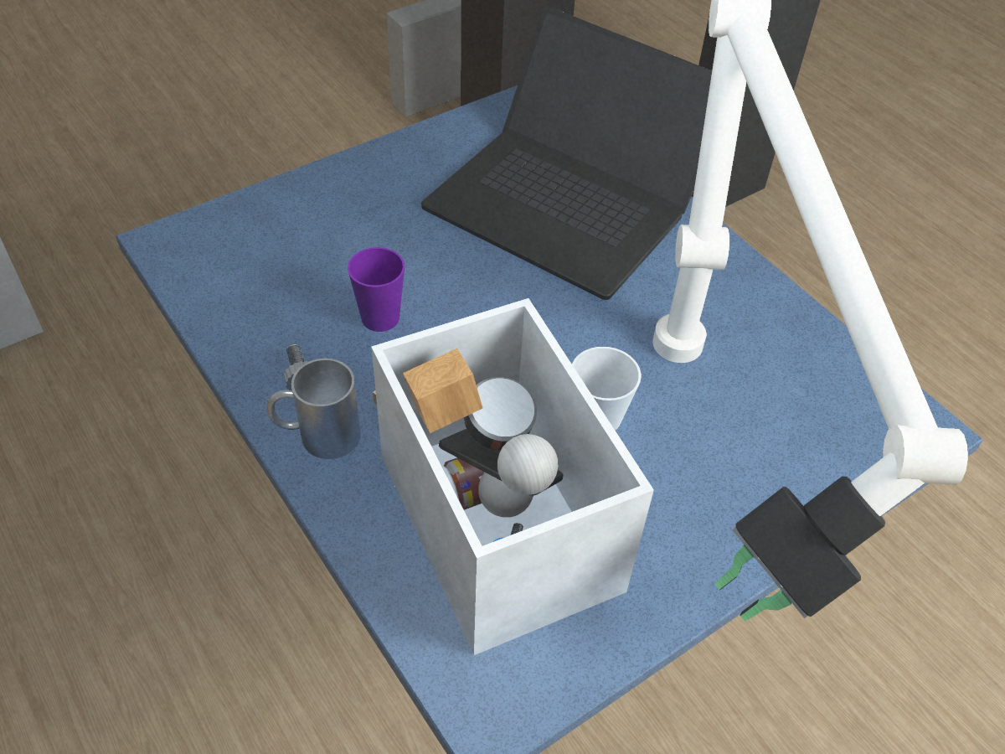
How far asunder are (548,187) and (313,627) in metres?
0.961

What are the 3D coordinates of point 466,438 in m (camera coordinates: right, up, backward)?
(-0.044, -0.075, -1.233)

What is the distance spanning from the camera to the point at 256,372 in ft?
4.662

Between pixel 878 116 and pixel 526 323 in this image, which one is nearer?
pixel 526 323

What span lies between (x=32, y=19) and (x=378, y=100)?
1.214 m

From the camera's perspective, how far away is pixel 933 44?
3.393m

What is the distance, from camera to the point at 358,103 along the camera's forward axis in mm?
3073

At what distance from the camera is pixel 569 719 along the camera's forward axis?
1119 millimetres

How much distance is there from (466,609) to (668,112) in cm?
90.0

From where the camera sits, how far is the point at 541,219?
1.629 metres

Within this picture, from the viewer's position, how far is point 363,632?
77.65 inches

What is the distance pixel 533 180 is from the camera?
66.53 inches

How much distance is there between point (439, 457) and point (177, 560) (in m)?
0.961

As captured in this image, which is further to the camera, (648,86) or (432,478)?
(648,86)

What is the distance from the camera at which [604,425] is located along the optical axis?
1.105m

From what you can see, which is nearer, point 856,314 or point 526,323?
point 856,314

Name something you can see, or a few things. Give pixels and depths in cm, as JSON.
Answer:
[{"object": "mug", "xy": [326, 420], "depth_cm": 126.9}, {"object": "cup", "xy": [378, 298], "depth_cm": 141.3}]

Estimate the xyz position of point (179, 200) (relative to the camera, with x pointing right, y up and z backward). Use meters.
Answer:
(-0.876, 0.478, -2.762)
